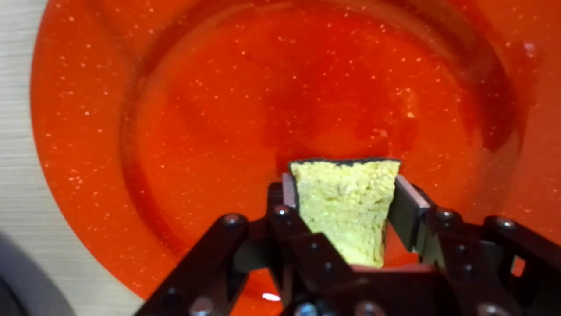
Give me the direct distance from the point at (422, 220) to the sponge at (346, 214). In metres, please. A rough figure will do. Roughly 0.03 m.
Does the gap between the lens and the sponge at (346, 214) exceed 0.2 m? No.
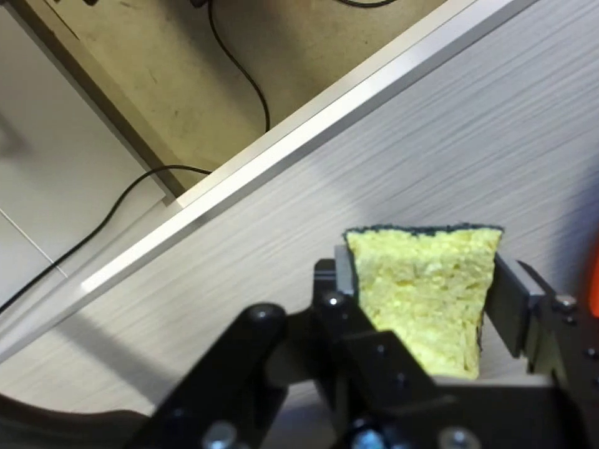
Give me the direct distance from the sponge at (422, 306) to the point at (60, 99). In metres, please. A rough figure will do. Roughly 1.26 m.
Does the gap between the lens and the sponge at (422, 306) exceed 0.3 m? No.
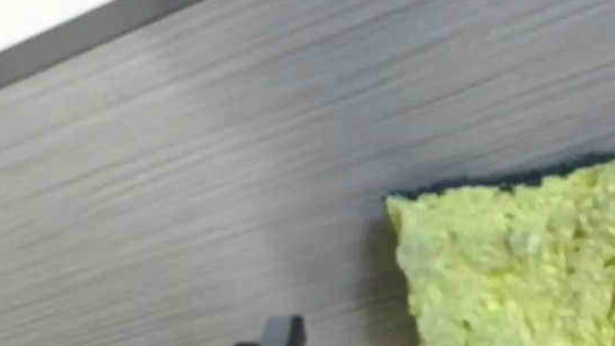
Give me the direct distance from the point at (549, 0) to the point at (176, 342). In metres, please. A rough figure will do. Roughly 0.12 m.
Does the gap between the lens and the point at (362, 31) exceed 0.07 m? Yes.
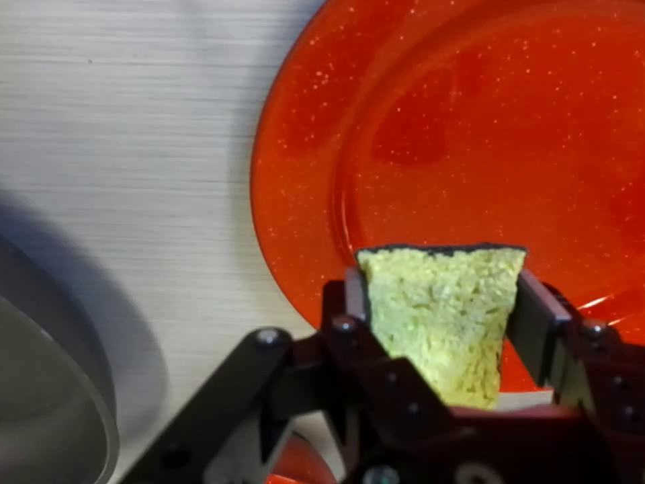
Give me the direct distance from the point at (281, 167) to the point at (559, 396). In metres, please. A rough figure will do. Roughly 0.14 m.
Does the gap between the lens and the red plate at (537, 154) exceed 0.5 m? No.
